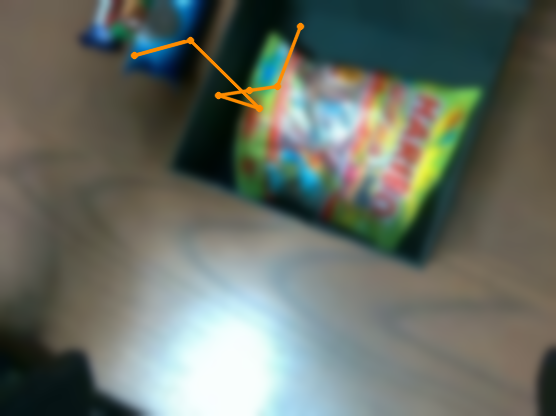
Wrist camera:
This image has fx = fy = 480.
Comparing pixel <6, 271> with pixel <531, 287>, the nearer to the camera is pixel <531, 287>.
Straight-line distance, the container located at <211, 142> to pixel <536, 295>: 279mm.
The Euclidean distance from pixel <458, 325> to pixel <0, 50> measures 529mm.
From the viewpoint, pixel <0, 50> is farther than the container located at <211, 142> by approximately 129mm.
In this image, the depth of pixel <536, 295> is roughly 348mm.
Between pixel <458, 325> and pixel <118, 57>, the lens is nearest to pixel <458, 325>.
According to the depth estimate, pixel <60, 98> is 491mm from the camera.
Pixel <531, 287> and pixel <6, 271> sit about 482mm from each other.
